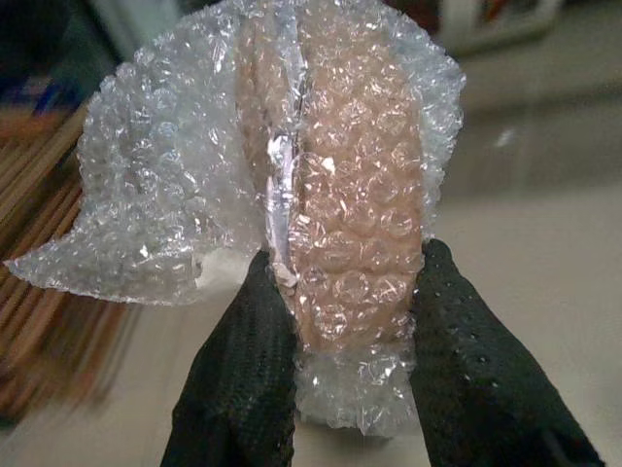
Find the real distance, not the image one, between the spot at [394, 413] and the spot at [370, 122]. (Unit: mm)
approximately 61 millimeters

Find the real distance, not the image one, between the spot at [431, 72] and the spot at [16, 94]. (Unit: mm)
approximately 1399 millimeters

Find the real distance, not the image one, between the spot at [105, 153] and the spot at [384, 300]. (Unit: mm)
approximately 106 millimeters

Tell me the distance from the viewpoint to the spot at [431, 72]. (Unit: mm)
approximately 92 millimeters

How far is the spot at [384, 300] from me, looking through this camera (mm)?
approximately 75 millimeters

